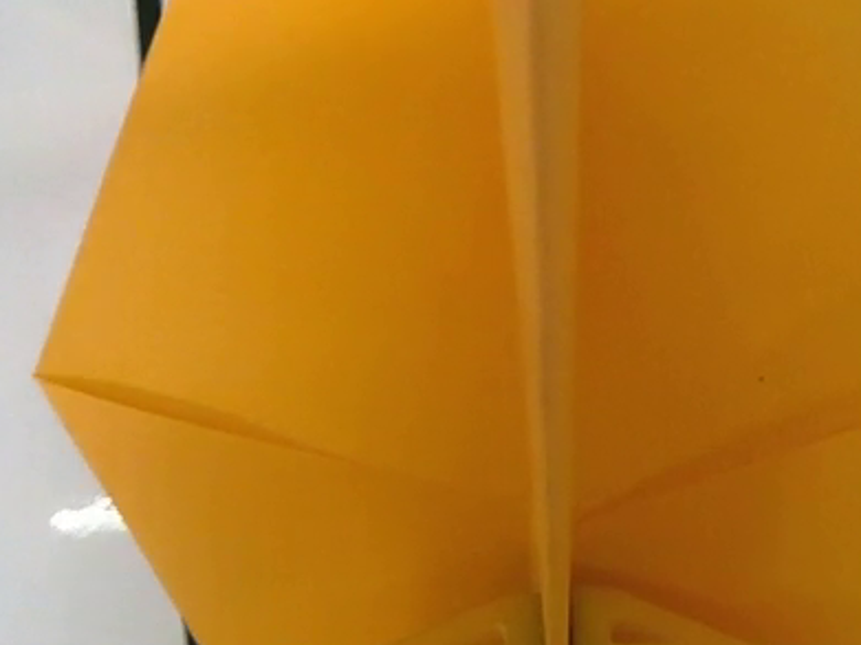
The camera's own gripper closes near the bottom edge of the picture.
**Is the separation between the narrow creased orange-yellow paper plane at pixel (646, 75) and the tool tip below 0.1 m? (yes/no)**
Yes.

